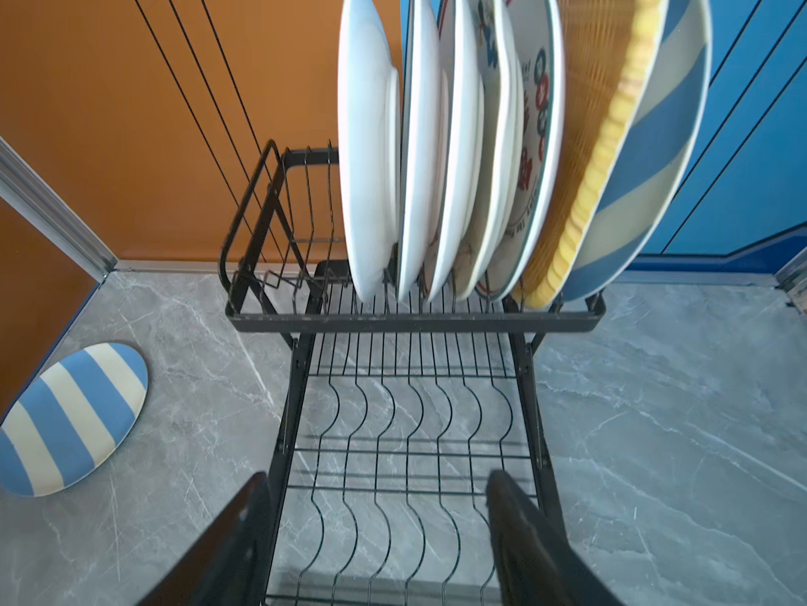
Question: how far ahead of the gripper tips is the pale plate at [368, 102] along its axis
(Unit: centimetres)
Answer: 13 cm forward.

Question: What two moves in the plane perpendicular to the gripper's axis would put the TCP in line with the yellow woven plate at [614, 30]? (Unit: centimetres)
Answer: The gripper should go 10 cm to the right and 12 cm up.

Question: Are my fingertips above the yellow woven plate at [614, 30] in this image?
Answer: Nope.

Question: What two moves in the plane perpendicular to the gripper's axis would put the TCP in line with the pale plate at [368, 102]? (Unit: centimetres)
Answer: The in-plane displacement from the gripper axis to the pale plate at [368, 102] amounts to 1 cm to the left and 9 cm up.

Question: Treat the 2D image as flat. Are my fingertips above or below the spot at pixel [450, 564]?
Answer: In the 2D image, the fingertips are above the spot at pixel [450, 564].

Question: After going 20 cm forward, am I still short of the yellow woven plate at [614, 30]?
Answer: Nope

